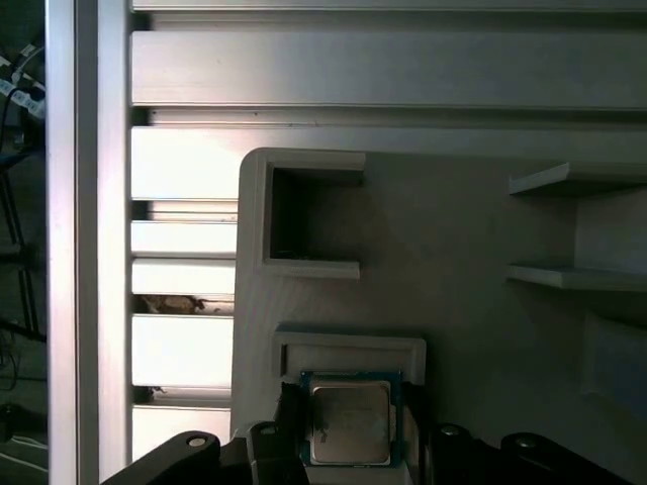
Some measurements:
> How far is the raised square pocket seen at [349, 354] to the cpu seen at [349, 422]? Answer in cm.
2.5 cm
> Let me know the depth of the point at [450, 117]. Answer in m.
0.164 m
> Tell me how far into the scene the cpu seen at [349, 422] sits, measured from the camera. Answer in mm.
146 mm
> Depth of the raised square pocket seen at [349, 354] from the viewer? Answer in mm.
152 mm
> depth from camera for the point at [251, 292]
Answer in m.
0.161 m
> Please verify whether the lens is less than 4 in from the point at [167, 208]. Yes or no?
no
